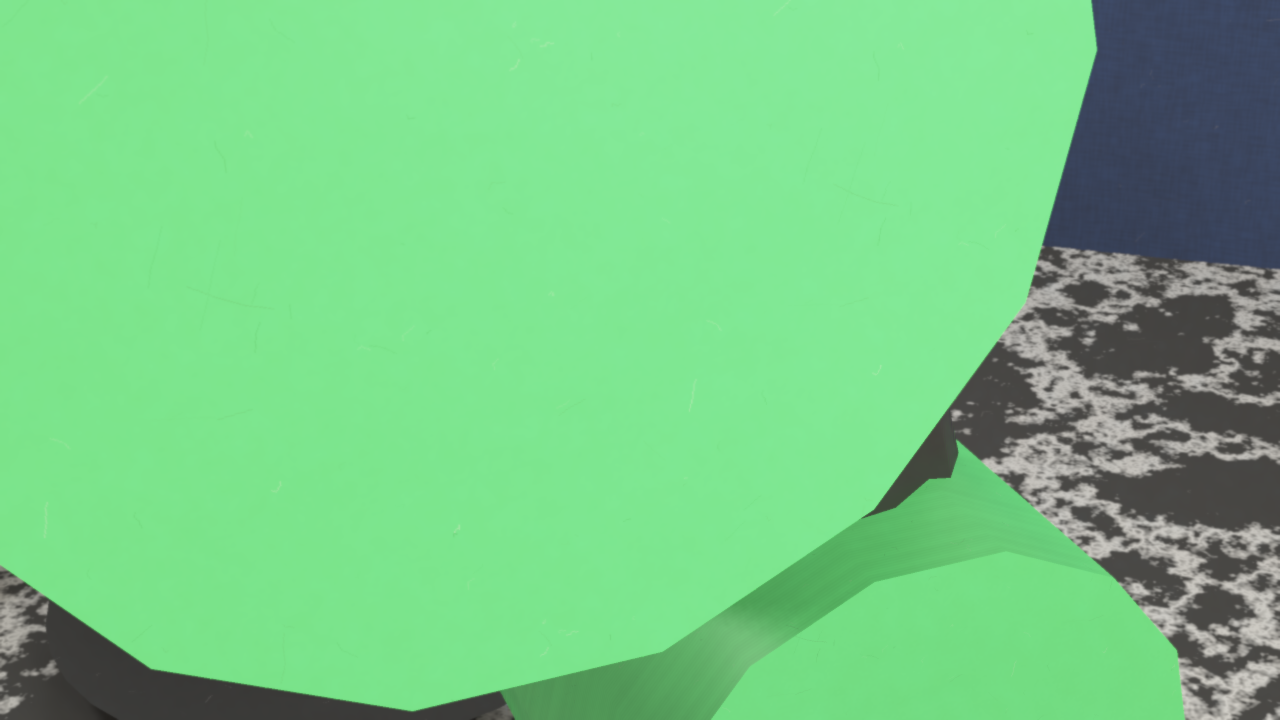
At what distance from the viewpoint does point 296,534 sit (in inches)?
5.94

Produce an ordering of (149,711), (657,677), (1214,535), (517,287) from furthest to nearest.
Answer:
(1214,535), (149,711), (657,677), (517,287)

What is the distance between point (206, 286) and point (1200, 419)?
693 mm

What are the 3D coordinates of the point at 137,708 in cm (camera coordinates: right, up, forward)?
(-15.9, -11.0, 59.8)

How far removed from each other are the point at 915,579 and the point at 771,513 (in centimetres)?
13.0

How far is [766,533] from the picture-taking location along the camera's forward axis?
168 mm

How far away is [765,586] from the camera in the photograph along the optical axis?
11.77 inches

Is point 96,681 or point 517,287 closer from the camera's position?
point 517,287

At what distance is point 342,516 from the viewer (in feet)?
0.498

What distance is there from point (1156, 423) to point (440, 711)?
0.342m

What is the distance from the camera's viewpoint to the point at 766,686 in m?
0.289

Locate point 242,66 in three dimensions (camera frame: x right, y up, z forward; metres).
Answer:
(-0.028, 0.021, 0.134)

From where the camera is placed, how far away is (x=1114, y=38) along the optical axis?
45.68 inches

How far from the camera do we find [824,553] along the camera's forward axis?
0.980 feet

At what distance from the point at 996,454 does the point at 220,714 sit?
328mm

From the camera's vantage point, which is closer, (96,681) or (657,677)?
(657,677)

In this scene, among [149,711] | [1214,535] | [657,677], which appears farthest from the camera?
[1214,535]

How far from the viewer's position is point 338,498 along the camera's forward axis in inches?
5.94

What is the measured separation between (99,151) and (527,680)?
0.060 m

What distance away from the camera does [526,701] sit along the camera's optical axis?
34.6cm

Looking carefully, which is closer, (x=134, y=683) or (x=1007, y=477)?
(x=134, y=683)

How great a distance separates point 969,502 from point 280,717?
34.2 cm

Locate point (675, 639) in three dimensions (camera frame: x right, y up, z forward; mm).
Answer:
(3, -25, 169)
